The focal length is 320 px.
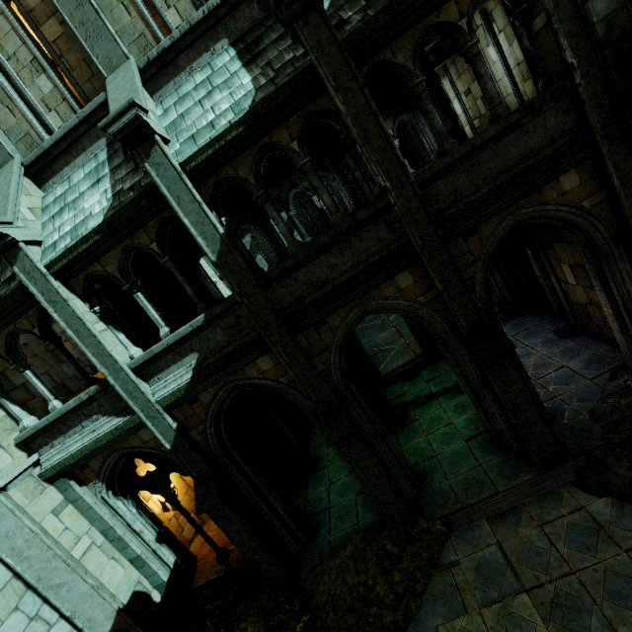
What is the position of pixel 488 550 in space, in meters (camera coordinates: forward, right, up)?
(5.77, 3.15, -4.28)

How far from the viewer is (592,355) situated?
8000 mm

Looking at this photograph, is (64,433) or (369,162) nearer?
(369,162)

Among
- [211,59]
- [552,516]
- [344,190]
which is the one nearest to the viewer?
[552,516]

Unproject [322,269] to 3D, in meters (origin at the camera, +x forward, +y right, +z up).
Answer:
(5.92, 0.12, 0.88)

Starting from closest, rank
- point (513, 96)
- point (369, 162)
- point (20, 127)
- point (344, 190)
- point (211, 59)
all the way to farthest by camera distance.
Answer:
point (369, 162) < point (211, 59) < point (20, 127) < point (344, 190) < point (513, 96)

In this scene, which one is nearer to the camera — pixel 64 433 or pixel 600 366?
pixel 64 433

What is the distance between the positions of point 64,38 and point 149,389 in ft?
23.5

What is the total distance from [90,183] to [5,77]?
2.98m

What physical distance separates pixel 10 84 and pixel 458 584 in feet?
42.7

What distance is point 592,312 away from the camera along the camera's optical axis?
805 centimetres

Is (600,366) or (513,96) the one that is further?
(513,96)

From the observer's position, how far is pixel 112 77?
6.06 meters

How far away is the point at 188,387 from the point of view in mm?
6375

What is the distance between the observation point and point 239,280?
227 inches

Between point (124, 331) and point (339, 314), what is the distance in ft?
15.8

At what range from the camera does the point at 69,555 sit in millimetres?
6715

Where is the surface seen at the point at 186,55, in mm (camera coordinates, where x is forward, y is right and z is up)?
(6211, -2552, 5114)

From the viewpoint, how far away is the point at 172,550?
322 inches

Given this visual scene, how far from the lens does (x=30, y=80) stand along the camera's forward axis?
6418 mm

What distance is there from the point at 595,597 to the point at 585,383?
4.43 meters

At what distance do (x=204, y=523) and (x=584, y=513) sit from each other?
33.3 feet

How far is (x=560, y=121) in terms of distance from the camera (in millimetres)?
5203
